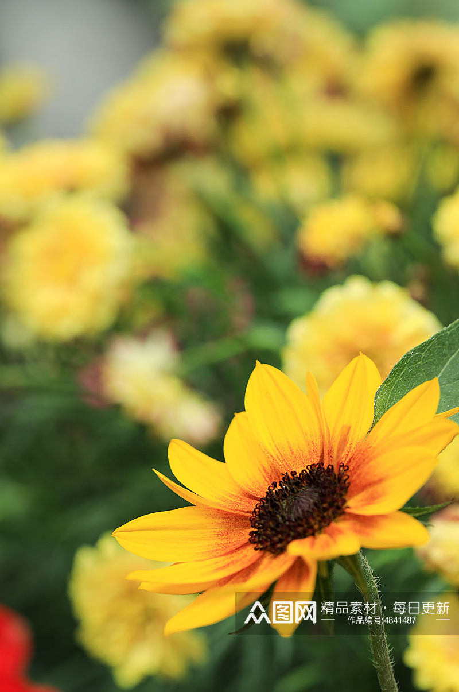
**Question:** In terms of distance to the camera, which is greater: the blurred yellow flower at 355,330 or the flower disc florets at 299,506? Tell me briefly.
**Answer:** The blurred yellow flower, I'd say.

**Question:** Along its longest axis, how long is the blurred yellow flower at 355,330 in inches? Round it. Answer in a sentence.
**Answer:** My estimate is 2 inches.

